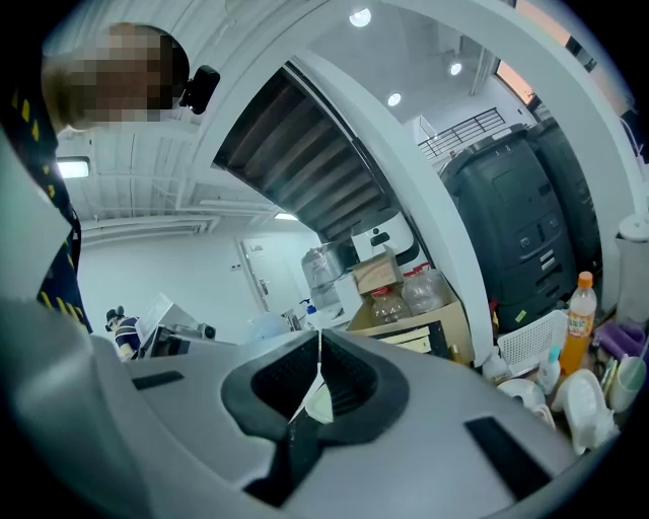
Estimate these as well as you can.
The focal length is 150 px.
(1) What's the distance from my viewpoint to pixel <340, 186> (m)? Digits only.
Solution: 2.019
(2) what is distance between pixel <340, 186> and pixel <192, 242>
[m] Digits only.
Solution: 2.560
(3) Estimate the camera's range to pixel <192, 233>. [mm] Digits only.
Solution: 2131
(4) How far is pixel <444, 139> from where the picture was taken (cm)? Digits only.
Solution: 380.9
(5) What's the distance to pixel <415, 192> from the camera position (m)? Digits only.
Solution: 0.566
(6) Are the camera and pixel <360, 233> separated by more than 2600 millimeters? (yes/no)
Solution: No.
